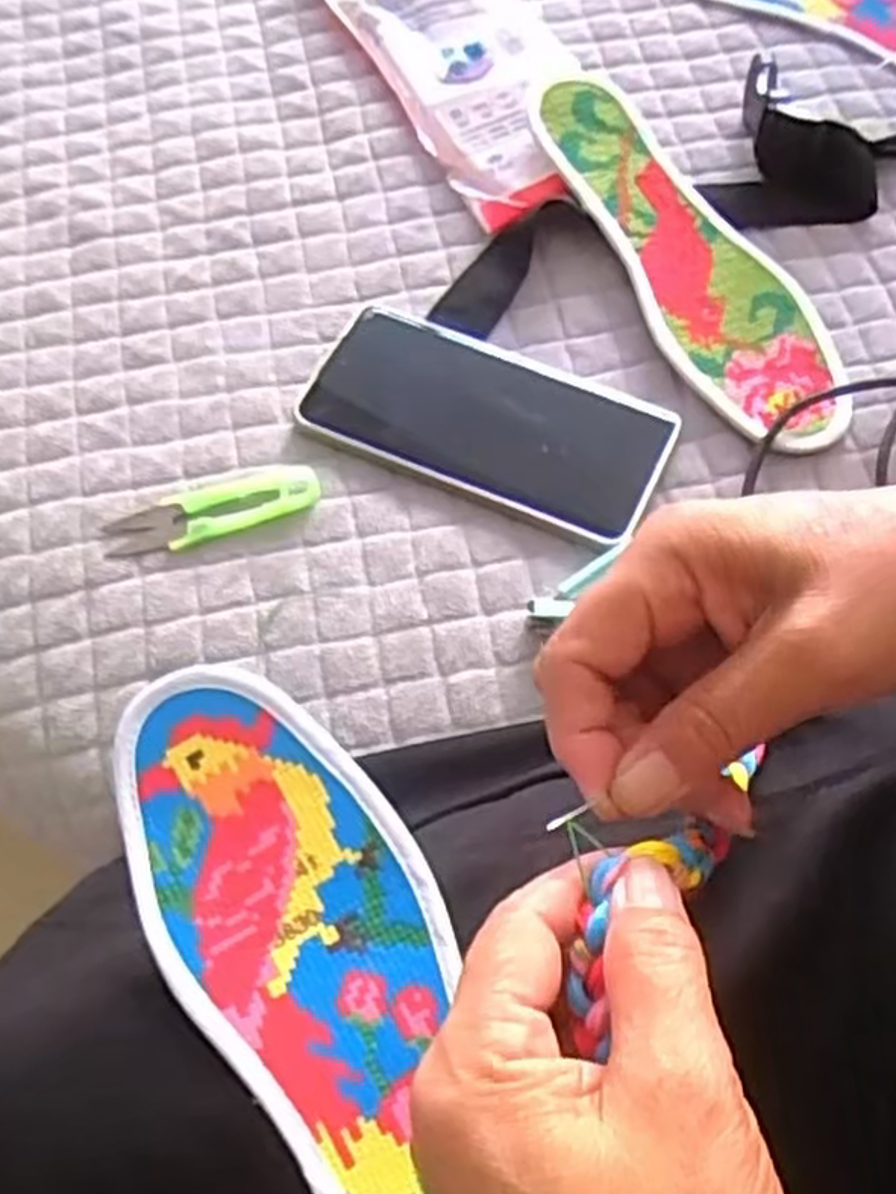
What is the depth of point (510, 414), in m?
0.462
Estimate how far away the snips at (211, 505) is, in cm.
44.4
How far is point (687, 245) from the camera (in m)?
0.497
